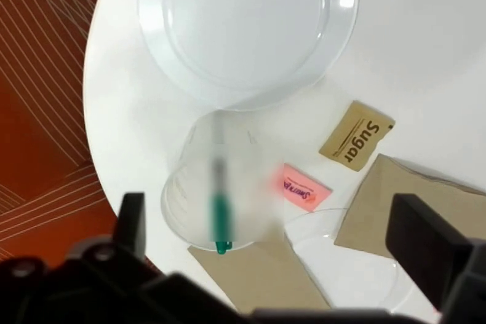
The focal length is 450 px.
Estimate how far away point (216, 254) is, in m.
0.540
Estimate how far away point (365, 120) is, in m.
0.434
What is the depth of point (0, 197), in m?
0.899
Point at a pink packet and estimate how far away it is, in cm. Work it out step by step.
Pixel: (307, 192)
Edge pixels: (283, 179), (321, 202)
Size in the image = √((321 − 283)² + (202 − 179)²) = 44 px
Physical size ≈ 5.0 cm
Distance from the camera = focal length × physical size ÷ size in the image = 450 × 5.0 ÷ 44 = 51.1 cm
